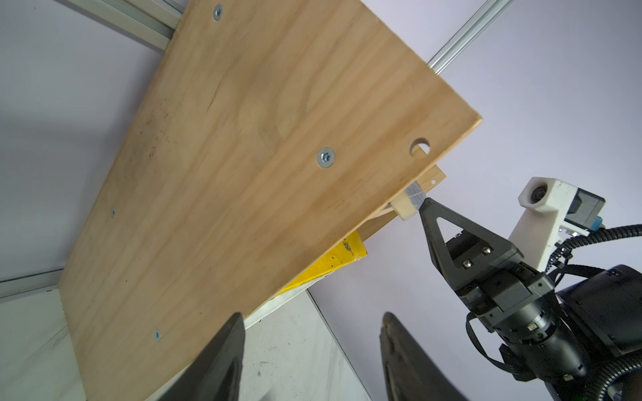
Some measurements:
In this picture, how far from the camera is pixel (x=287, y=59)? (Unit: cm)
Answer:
Approximately 12.8 cm.
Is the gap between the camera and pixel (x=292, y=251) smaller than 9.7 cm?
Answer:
Nope.
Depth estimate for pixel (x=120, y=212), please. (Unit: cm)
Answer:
Approximately 22.9 cm.
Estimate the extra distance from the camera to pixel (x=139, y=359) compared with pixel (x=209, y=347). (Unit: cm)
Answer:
Approximately 14.1 cm.
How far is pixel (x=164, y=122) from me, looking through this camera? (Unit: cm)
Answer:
Approximately 18.8 cm.
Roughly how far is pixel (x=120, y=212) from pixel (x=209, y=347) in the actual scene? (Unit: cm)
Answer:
Approximately 22.7 cm.
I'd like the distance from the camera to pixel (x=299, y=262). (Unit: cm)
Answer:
Approximately 12.7 cm.
